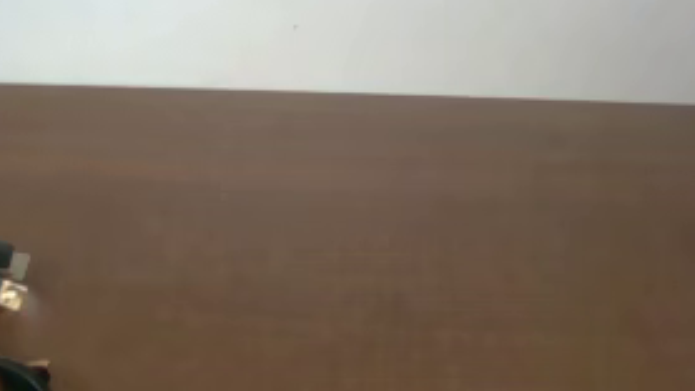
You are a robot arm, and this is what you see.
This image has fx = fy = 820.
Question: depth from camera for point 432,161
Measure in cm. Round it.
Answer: 53 cm.

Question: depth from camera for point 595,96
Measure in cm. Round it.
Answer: 62 cm.

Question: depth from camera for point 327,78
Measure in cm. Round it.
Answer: 63 cm.

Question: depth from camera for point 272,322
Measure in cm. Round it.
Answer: 39 cm.

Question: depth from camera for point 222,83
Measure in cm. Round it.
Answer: 63 cm.

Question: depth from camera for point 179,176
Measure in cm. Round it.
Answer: 51 cm.

